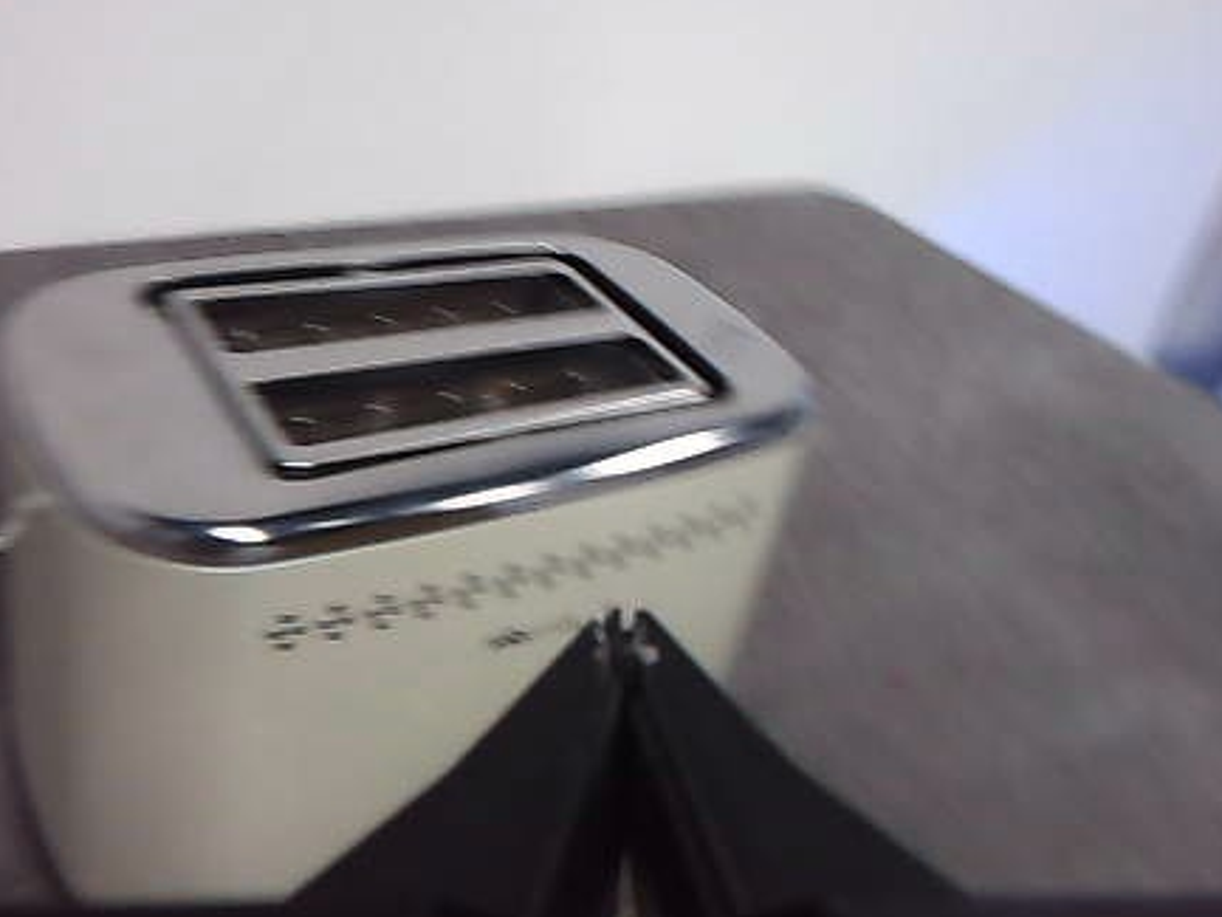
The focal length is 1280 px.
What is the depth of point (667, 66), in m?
1.032
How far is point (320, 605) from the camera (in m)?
0.336
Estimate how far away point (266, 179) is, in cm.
87.8
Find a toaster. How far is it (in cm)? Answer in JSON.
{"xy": [334, 486], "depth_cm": 33.7}
